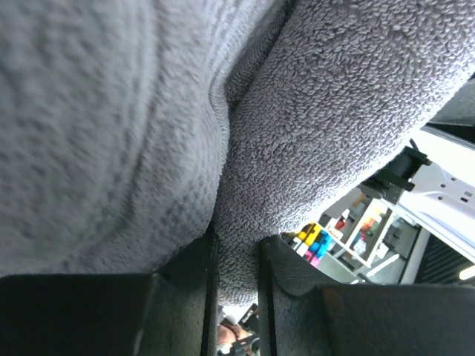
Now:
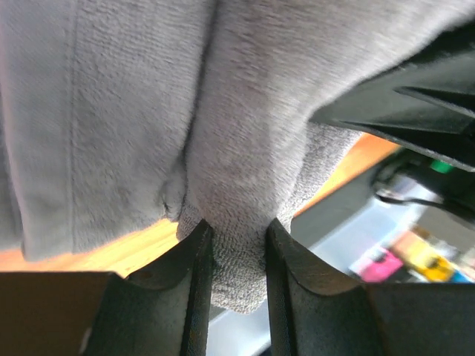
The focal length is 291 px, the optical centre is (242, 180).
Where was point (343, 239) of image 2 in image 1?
hidden
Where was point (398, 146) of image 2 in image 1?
hidden
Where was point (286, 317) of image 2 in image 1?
on the gripper
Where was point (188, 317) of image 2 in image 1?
on the gripper
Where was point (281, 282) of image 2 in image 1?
on the gripper
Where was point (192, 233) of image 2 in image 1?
on the gripper
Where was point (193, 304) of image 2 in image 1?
on the gripper
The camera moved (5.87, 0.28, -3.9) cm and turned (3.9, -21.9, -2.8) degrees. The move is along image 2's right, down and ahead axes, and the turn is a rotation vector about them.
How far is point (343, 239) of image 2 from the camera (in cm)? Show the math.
Same point in image 1: hidden, so can't triangulate
Depth by eye ≈ 52.5 cm
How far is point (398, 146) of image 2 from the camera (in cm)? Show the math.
Same point in image 1: hidden, so can't triangulate
Depth by eye ≈ 39.2 cm
